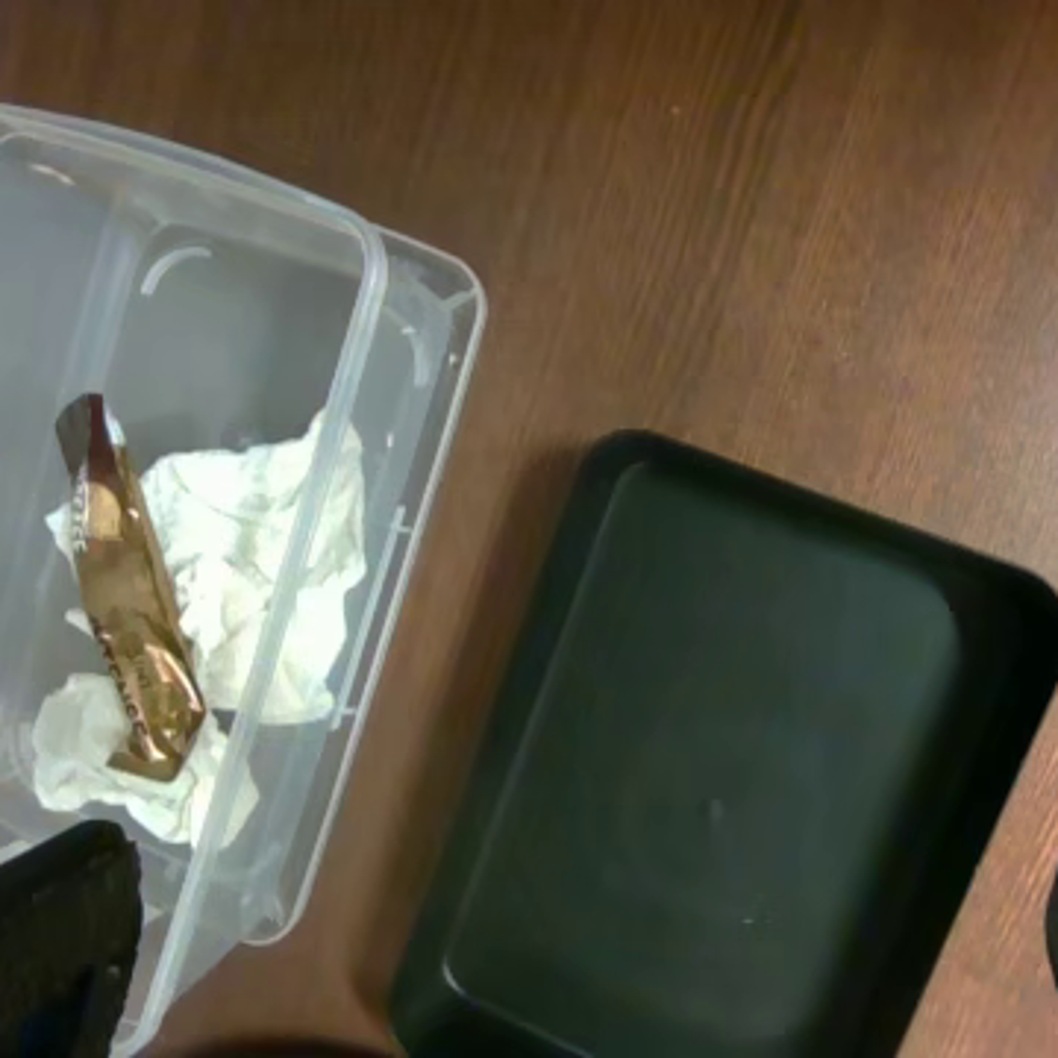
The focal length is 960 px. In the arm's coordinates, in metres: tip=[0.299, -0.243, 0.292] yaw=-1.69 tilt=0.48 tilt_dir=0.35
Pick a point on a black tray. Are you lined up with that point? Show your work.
Black tray: at (789, 662)
Spot straight below the gripper: (761, 608)
Gap right in the image ≈ 0.011 m
Gap up in the image ≈ -0.022 m
Image right, in the arm's axes = (cos(yaw), sin(yaw)) = (cos(-1.69), sin(-1.69)) = (-0.119, -0.993)
Image up, in the arm's axes = (-sin(yaw), cos(yaw)) = (0.993, -0.119)
Move = gap right × image right + gap up × image up = 0.011 × (-0.119, -0.993) + (-0.022) × (0.993, -0.119) = (-0.023, -0.008) m
Target = tip + move = (0.299, -0.243) + (-0.023, -0.008) = (0.276, -0.251) m
Length of the move = √((-0.023)² + (-0.008)²) = 0.024 m
Lined up (within 0.02 m)? 0.024 ≥ 0.02, so no
